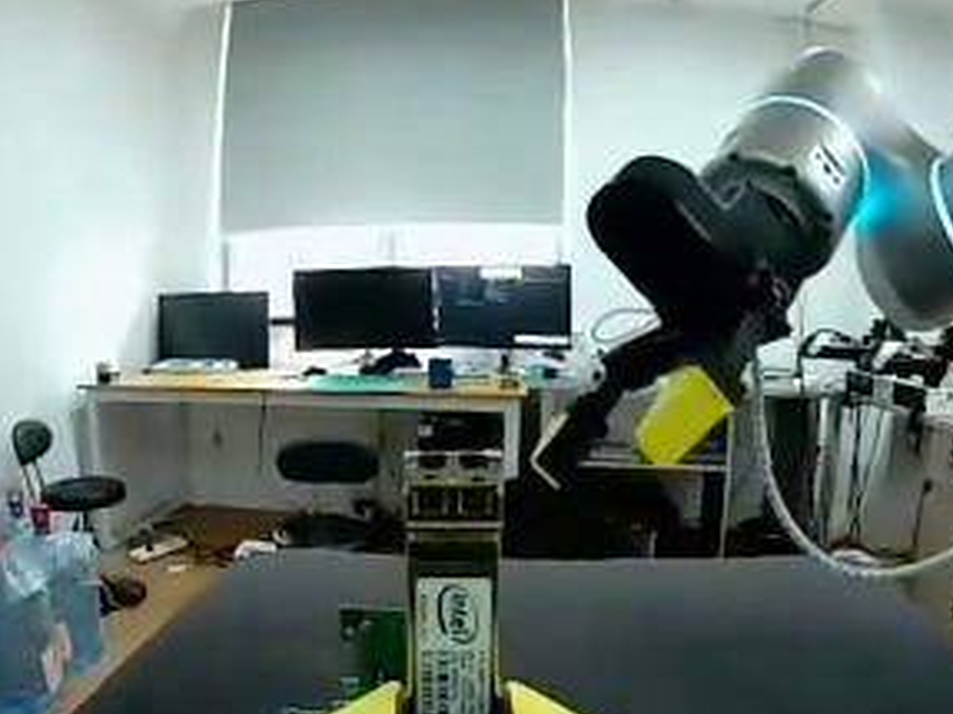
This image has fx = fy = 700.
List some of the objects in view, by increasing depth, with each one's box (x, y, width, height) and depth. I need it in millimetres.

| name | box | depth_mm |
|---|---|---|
| clear plastic water bottle | [33, 505, 73, 169] | 1722 |
| black office chair | [10, 418, 136, 193] | 2116 |
| black office chair | [272, 438, 107, 113] | 2182 |
| black computer monitor | [435, 266, 136, 86] | 2865 |
| black computer monitor | [292, 266, 143, 86] | 2926 |
| black computer monitor | [156, 292, 113, 77] | 3173 |

